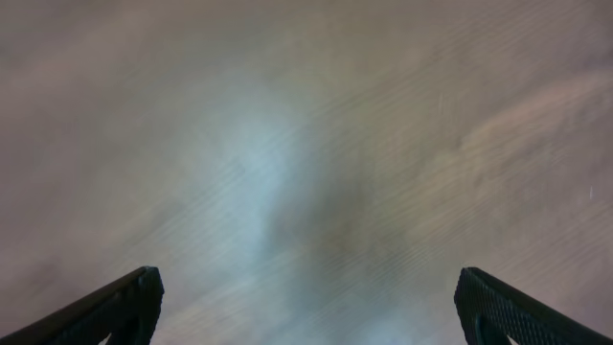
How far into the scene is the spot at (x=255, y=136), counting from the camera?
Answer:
about 38.9 centimetres
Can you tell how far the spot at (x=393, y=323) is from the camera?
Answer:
about 37.6 centimetres
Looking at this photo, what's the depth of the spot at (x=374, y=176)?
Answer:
about 38.9 centimetres
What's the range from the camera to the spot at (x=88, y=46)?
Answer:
about 39.3 centimetres
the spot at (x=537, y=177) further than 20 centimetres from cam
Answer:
yes
